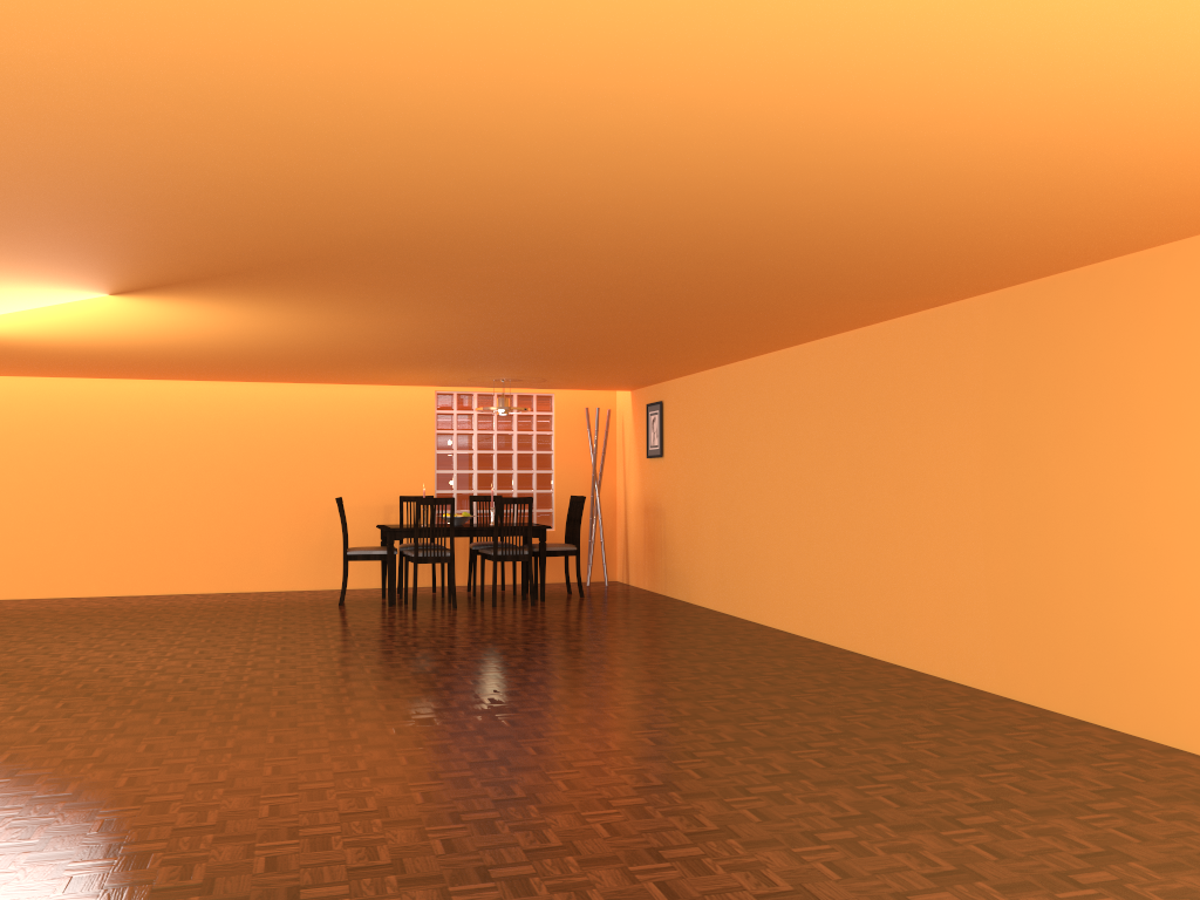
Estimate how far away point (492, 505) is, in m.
8.135
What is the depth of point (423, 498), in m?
7.901
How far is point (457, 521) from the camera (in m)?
8.035
